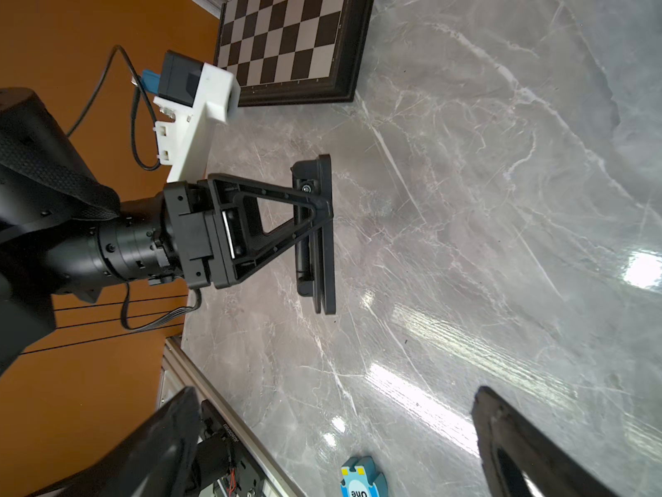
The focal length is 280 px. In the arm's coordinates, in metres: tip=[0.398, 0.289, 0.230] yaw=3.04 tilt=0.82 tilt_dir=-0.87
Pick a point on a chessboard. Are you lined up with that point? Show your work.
Chessboard: at (291, 45)
Where the gripper would land if it went straight down: (476, 315)
Gap right in the image ≈ -0.215 m
Gap up in the image ≈ 0.324 m
Image right, in the arm's axes = (cos(yaw), sin(yaw)) = (cos(3.04), sin(3.04)) = (-0.995, 0.101)
Image up, in the arm's axes = (-sin(yaw), cos(yaw)) = (-0.101, -0.995)
Move = gap right * image right + gap up * image up = -0.215 * (-0.995, 0.101) + 0.324 * (-0.101, -0.995) = (0.181, -0.344) m
Goal = tip + move = (0.398, 0.289) + (0.181, -0.344) = (0.579, -0.055) m
Distance to move = sqrt(0.181^2 + (-0.344)^2) = 0.389 m
Lined up (within 0.02 m)? 0.389 >= 0.02, so no
